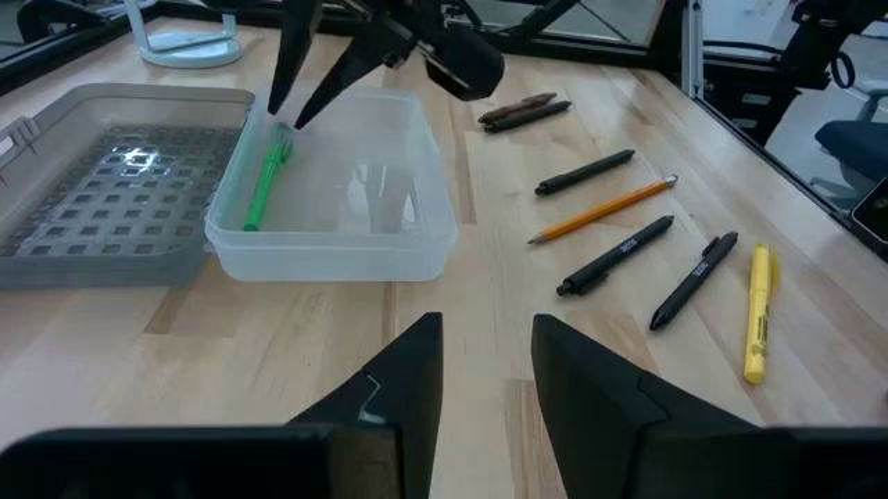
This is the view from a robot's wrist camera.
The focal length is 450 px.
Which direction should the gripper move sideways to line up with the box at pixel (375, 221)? Left.
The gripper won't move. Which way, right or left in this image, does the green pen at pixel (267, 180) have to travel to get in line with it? Right.
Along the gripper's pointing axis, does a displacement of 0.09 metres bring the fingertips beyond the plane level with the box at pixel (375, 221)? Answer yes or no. No.
